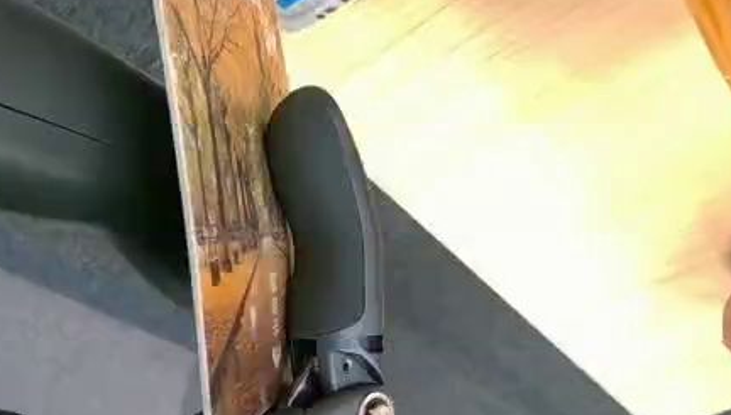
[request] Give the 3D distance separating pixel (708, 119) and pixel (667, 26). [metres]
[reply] approx. 0.057 metres
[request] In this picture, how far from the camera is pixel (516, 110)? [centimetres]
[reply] approx. 26.8 centimetres
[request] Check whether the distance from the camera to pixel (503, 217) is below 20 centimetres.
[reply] nope
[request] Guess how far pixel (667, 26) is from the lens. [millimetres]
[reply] approx. 252 millimetres
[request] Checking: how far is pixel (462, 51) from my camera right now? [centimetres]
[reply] approx. 24.4 centimetres
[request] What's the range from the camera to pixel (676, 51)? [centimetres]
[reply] approx. 26.1 centimetres
